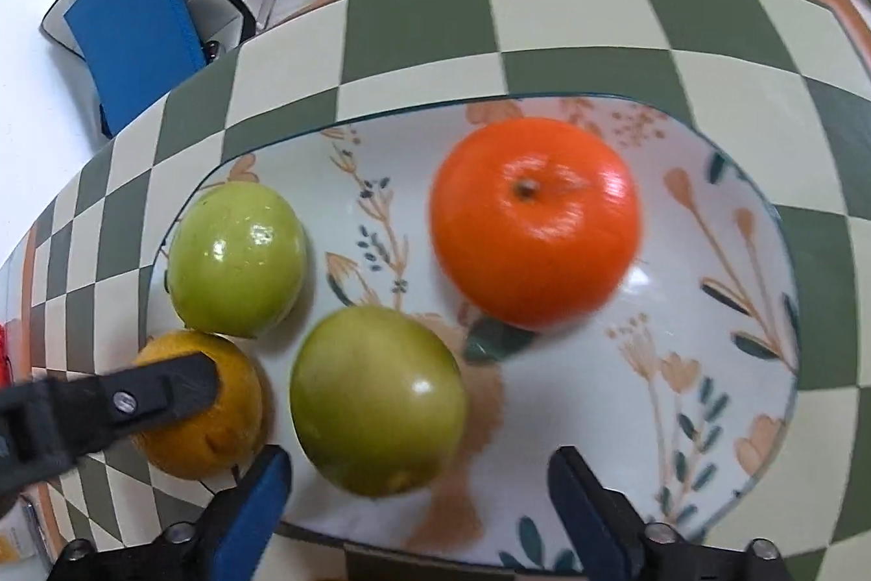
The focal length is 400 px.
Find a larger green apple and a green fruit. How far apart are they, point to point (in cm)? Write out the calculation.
Larger green apple: pixel (236, 258), depth ≈ 12.3 cm
Green fruit: pixel (379, 400), depth ≈ 10.0 cm
Difference across the image ≈ 6.7 cm
Depth difference = 12.3 − 10.0 = 2.3 cm
Total distance = √(difference across the image² + depth difference²) = √(6.7² + 2.3²) = 7.1 cm
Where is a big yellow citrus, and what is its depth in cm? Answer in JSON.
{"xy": [226, 430], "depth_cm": 13.4}
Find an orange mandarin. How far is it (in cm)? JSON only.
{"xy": [534, 219], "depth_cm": 8.9}
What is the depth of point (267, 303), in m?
0.133
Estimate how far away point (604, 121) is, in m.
0.108
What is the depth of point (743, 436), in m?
0.096
